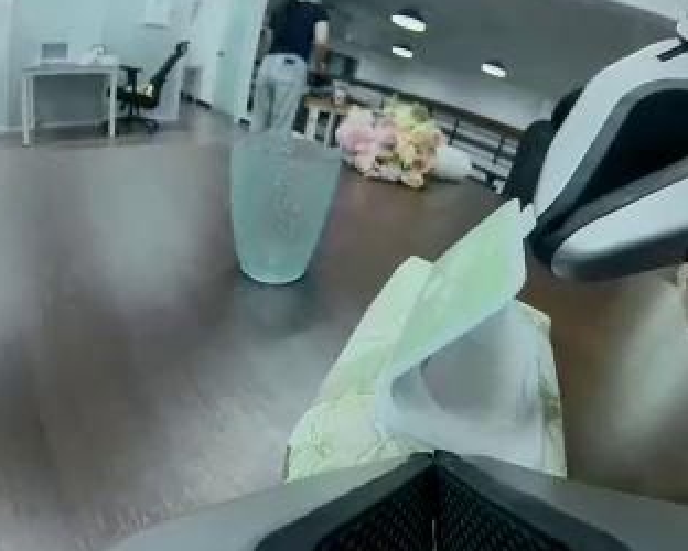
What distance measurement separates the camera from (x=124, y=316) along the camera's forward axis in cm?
19.7

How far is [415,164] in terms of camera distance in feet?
2.038

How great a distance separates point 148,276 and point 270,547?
0.738 ft

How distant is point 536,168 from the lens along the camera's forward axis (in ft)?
2.764

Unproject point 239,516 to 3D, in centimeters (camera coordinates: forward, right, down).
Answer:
(6.8, -2.7, 5.5)

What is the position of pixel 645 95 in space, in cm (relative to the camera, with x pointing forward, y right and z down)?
(8.5, 10.8, -7.1)

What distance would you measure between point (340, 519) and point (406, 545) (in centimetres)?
3.1

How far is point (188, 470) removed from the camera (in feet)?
0.420

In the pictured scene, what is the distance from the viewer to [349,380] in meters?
0.127

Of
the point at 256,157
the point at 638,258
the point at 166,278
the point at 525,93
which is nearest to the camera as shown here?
the point at 638,258

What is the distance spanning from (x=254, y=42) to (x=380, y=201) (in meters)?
5.012

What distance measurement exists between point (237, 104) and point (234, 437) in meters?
5.542

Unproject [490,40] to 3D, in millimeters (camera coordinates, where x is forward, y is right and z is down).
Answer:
(3538, 1742, -3096)

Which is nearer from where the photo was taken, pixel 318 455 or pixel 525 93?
pixel 318 455

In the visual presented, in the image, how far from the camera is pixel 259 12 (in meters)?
3.964

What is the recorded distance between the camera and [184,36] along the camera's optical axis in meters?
3.735

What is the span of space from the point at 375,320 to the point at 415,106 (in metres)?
0.593

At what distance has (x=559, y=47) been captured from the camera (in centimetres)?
307.5

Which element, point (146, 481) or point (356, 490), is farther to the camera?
point (146, 481)

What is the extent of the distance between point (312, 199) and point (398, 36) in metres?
5.331

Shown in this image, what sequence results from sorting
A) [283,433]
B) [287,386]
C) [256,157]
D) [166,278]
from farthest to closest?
[166,278] → [256,157] → [287,386] → [283,433]

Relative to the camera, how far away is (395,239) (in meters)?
0.385

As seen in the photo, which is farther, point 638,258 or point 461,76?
point 461,76
